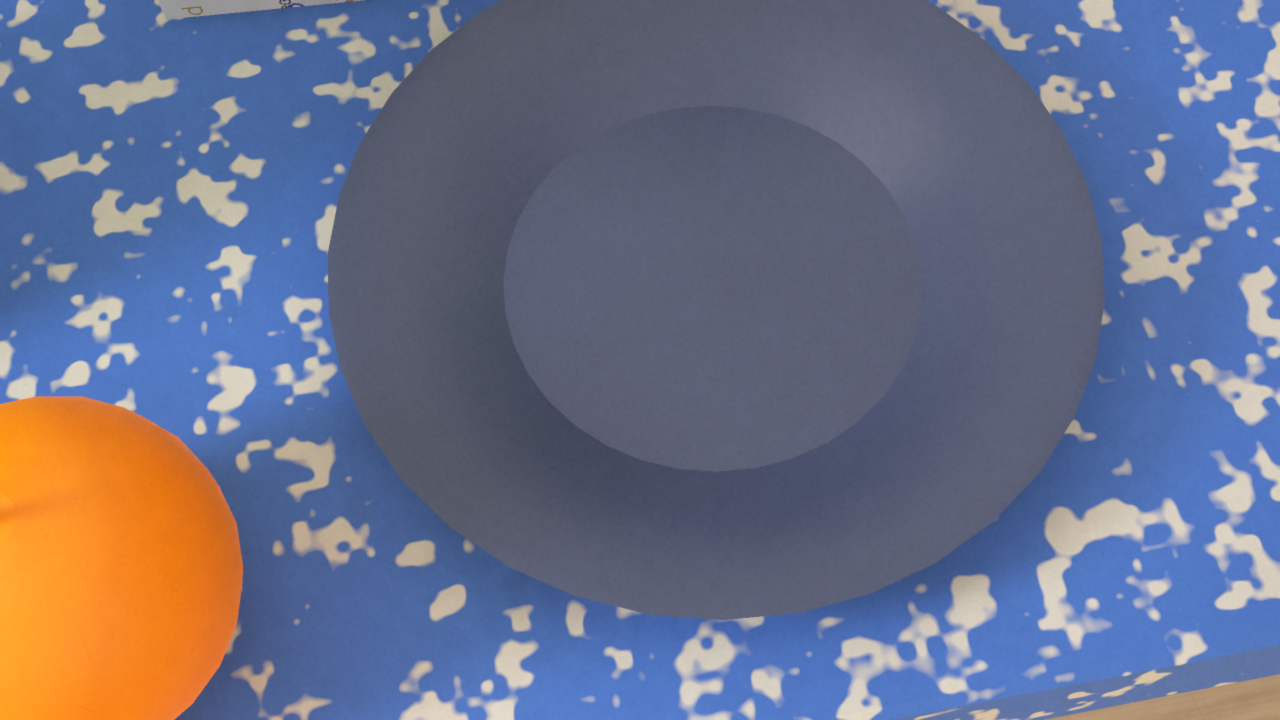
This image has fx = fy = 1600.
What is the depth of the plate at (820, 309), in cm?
30.6
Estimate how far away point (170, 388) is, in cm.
32.0
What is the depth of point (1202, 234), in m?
0.331
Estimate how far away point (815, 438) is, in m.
0.308
